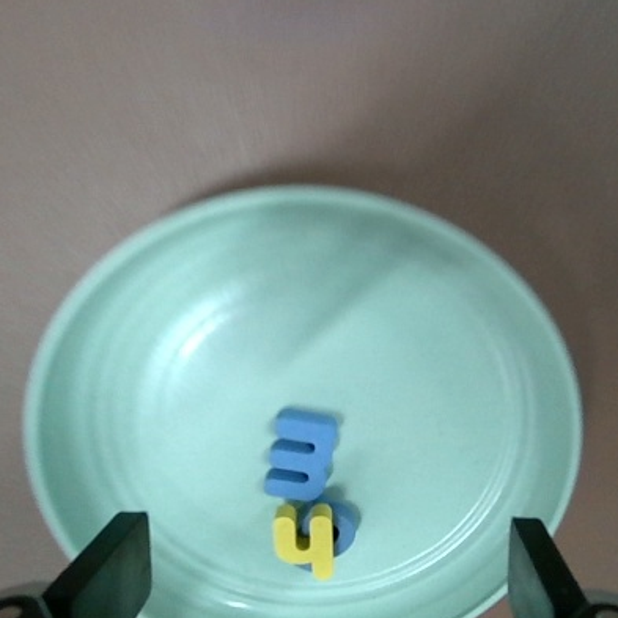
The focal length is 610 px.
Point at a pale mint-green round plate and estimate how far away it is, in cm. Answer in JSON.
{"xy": [338, 302], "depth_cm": 22.2}
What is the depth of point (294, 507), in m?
0.25
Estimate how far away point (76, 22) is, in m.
0.19
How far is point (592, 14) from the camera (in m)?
0.20
